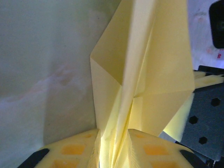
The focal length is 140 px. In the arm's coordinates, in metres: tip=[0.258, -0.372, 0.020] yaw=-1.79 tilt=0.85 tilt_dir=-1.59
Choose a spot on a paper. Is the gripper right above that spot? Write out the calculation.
Paper: at (147, 63)
Going straight down, the gripper lands at: (113, 126)
Gap right in the image ≈ 0.023 m
Gap up in the image ≈ 0.042 m
Image right, in the arm's axes = (cos(yaw), sin(yaw)) = (cos(-1.79), sin(-1.79)) = (-0.217, -0.976)
Image up, in the arm's axes = (-sin(yaw), cos(yaw)) = (0.976, -0.217)
Move = gap right * image right + gap up * image up = 0.023 * (-0.217, -0.976) + 0.042 * (0.976, -0.217) = (0.036, -0.032) m
Goal = tip + move = (0.258, -0.372) + (0.036, -0.032) = (0.294, -0.404) m
Distance to move = sqrt(0.036^2 + (-0.032)^2) = 0.048 m
Lined up (within 0.02 m)? 0.048 >= 0.02, so no
